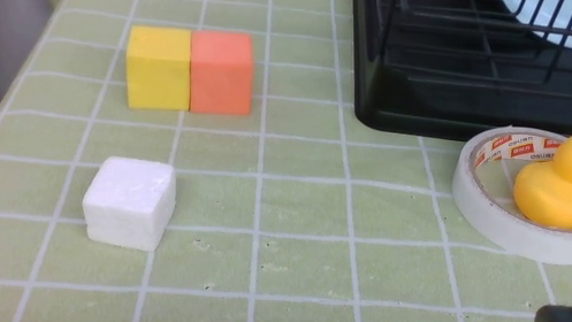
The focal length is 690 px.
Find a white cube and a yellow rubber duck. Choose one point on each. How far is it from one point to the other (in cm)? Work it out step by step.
White cube: at (129, 200), depth ≈ 31.8 cm
Yellow rubber duck: at (558, 194), depth ≈ 36.4 cm
Difference in the image plane ≈ 21.2 cm
Depth difference = 36.4 - 31.8 = 4.6 cm
Distance = √(difference in the image plane² + depth difference²) = √(21.2² + 4.6²) = 21.7 cm
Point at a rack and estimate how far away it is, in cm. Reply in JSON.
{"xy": [451, 68], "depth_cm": 45.0}
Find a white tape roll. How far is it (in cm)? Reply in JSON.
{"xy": [562, 246], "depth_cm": 34.9}
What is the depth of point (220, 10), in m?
0.521
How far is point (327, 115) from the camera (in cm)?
43.3
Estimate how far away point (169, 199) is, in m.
0.337
